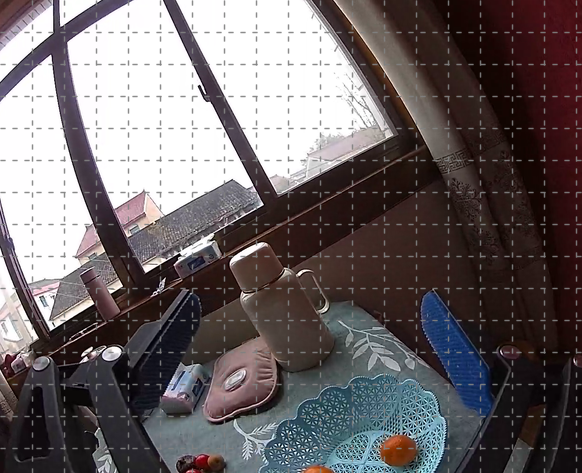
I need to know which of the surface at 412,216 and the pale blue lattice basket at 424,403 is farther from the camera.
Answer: surface at 412,216
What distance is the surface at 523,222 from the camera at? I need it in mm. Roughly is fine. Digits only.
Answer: 672
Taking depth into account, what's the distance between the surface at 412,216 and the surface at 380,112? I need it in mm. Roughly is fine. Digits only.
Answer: 400
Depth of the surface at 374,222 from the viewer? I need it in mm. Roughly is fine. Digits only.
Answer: 820
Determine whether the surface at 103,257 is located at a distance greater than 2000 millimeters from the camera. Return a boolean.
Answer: False
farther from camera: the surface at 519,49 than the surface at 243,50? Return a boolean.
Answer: False
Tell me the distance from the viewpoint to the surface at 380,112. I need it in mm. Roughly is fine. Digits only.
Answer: 927
